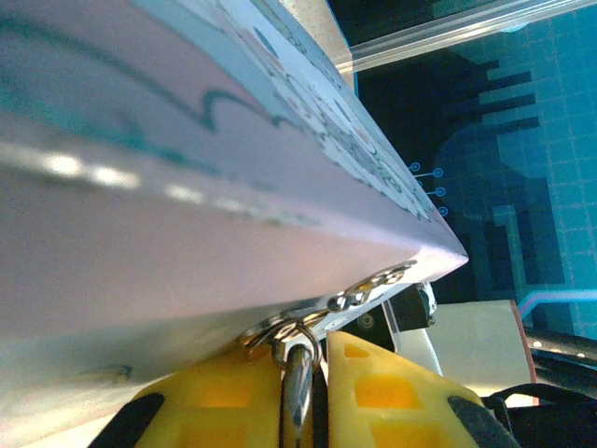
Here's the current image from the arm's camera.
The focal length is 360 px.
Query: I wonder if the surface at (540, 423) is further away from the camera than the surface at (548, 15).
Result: no
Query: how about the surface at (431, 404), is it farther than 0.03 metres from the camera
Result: yes
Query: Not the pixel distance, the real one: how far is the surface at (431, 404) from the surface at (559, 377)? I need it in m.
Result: around 0.474 metres
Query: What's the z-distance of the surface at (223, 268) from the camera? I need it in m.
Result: around 0.048 metres
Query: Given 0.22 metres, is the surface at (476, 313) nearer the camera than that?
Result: no
